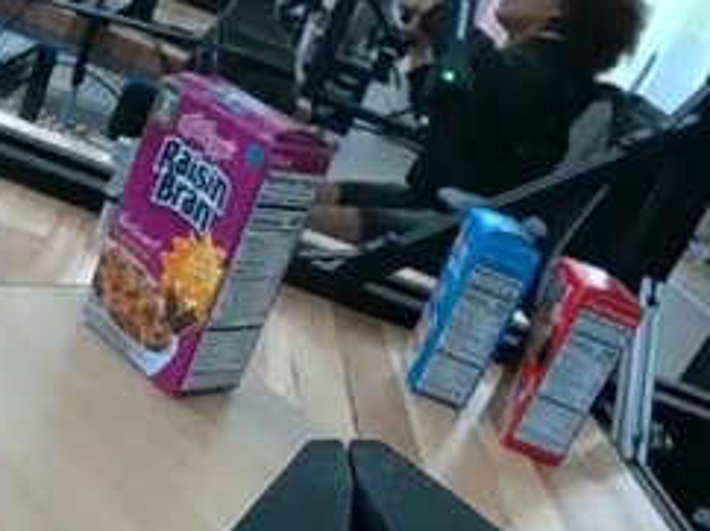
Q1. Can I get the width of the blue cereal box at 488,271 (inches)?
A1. Roughly 2.0 inches.

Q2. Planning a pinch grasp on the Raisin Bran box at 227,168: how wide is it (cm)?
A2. Roughly 8.2 centimeters.

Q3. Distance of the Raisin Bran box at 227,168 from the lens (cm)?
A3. Roughly 40.2 centimeters.

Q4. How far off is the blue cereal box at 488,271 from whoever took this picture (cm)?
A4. Roughly 64.0 centimeters.

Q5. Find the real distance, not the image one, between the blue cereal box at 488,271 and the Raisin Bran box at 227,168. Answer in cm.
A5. Roughly 29.1 centimeters.

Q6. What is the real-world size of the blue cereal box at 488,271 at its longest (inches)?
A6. Roughly 5.3 inches.

